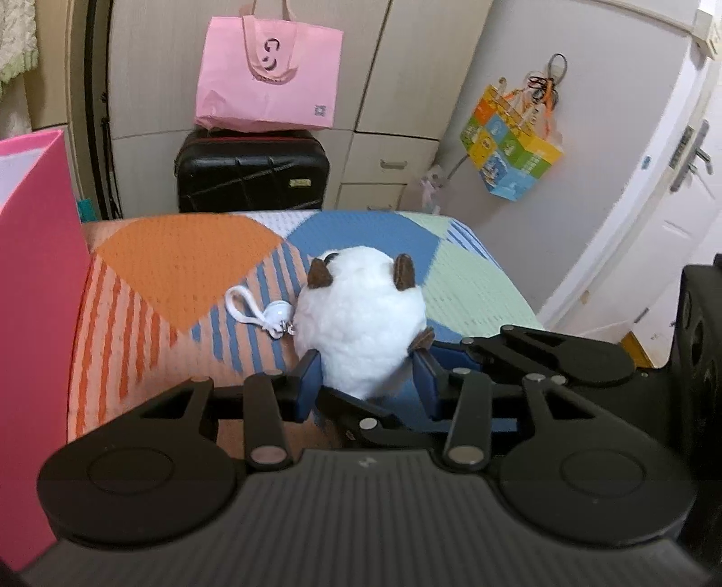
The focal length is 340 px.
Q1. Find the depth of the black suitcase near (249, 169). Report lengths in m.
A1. about 0.66 m

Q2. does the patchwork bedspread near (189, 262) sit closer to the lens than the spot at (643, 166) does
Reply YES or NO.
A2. YES

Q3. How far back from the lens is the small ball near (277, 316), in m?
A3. about 0.21 m

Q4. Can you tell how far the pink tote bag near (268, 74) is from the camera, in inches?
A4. about 24 in

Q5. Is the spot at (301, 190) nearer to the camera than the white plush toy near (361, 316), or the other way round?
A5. the white plush toy near (361, 316)

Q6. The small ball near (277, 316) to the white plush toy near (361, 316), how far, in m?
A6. about 0.08 m

